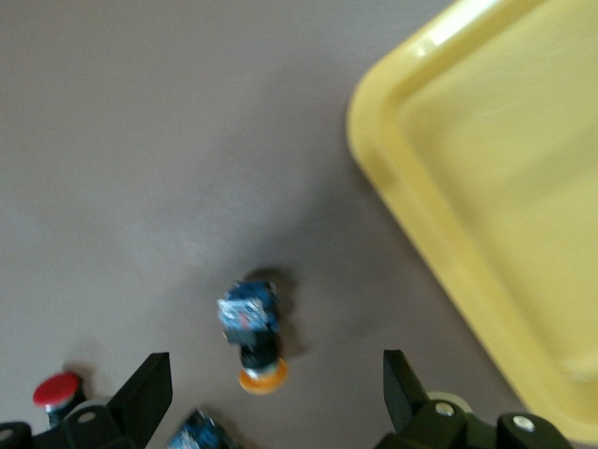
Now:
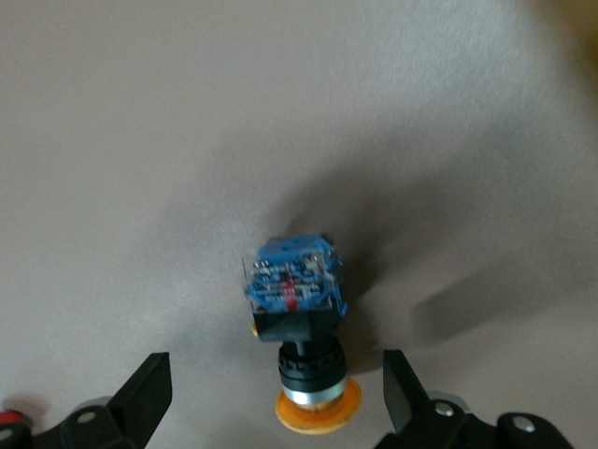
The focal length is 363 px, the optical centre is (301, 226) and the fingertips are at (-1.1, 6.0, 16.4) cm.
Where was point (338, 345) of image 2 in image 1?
[273, 344]
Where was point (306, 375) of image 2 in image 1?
[255, 363]
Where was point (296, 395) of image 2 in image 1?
[250, 372]
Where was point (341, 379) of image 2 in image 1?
[274, 364]
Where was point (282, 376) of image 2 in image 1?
[242, 362]
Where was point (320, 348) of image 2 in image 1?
[262, 348]
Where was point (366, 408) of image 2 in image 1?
[291, 379]
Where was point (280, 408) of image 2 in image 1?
[242, 379]
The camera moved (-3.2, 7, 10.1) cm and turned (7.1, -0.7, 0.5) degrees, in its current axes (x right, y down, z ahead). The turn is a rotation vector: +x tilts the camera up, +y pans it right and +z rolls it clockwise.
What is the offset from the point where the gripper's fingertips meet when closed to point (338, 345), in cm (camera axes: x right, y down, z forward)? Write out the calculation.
In image 1: (273, 344)
Lens distortion: small
With the camera's turn undone = (273, 344) rotated by (-7.1, 0.7, -0.5) degrees = (277, 396)
Shift in x = 277 - 338 = -61 px
Pixels from centre = 277 - 301 = -24 px
Depth = (focal length × move right - pixels from centre × move ahead) / shift = (363 × (-3.2) - (-24) × 10.1) / (-61) = (-1161.6 - (-242.4)) / (-61) = -919.2 / (-61) = 15.1 cm
Right of the camera = (x - centre x) × depth / focal length = (338 - 301) × 15.1 / 363 = 1.5 cm
Down from the camera = (y - centre y) × depth / focal length = (345 - 226) × 15.1 / 363 = 5.0 cm
From the fingertips = (right, down, depth) - fingertips = (1.5, 5.0, 15.1) - (-1.1, 6.0, 16.4) = (2.6, -1.0, -1.3) cm
Is that point where the fingertips would close? maybe
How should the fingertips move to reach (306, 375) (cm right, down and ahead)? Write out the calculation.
In image 1: (255, 363)
Lens distortion: small
With the camera's turn undone = (255, 363) rotated by (-7.1, 0.7, -0.5) degrees = (258, 417)
Shift in x = 258 - 306 = -48 px
Pixels from centre = 258 - 301 = -43 px
Depth = (focal length × move right - pixels from centre × move ahead) / shift = (363 × (-3.2) - (-43) × 10.1) / (-48) = (-1161.6 - (-434.3)) / (-48) = -727.3 / (-48) = 15.2 cm
Right of the camera = (x - centre x) × depth / focal length = (306 - 301) × 15.2 / 363 = 0.2 cm
Down from the camera = (y - centre y) × depth / focal length = (375 - 226) × 15.2 / 363 = 6.2 cm
From the fingertips = (right, down, depth) - fingertips = (0.2, 6.2, 15.2) - (-1.1, 6.0, 16.4) = (1.3, 0.2, -1.2) cm
Is that point where the fingertips would close? yes
